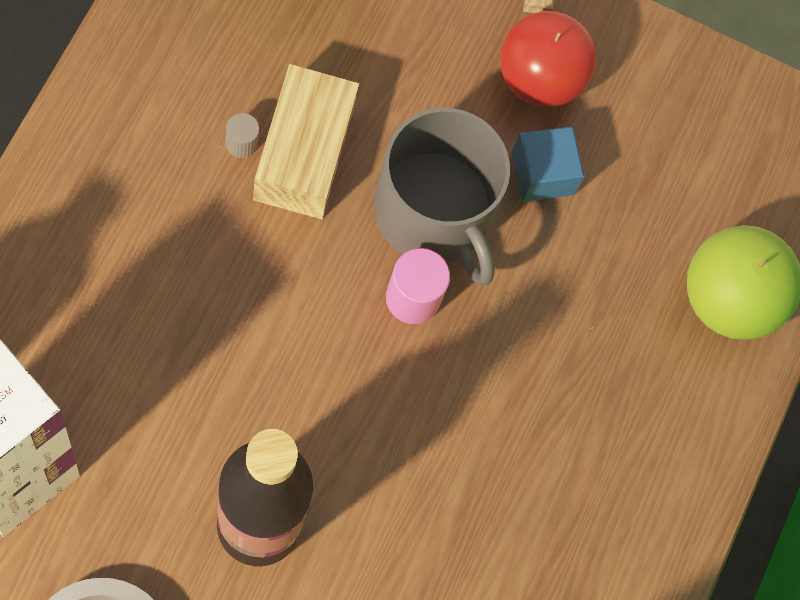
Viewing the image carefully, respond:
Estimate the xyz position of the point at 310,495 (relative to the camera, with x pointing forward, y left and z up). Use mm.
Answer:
(1157, 57, -125)

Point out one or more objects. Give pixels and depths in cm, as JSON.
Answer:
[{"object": "block", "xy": [305, 141], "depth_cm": 133.0}, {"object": "cap", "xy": [242, 135], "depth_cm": 134.5}]

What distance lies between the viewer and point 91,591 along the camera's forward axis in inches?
48.79

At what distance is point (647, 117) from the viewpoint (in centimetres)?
141.8

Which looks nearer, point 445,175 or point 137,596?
point 137,596

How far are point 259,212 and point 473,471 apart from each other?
0.823 ft

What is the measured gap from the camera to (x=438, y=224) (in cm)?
128.2

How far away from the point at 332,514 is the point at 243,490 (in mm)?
185

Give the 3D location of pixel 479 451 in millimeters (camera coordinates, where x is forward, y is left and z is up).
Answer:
(1323, -58, -110)

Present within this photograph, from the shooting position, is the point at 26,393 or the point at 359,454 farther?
the point at 359,454

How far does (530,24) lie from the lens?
136.3 cm

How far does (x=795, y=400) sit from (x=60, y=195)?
1241 mm

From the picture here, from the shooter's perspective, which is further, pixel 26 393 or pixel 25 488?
pixel 25 488

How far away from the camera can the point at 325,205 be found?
134.9 cm

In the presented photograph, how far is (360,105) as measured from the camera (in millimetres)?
1394

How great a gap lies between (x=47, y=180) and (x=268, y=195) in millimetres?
165

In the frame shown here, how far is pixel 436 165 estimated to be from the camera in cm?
138.2

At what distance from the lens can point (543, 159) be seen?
4.437 ft
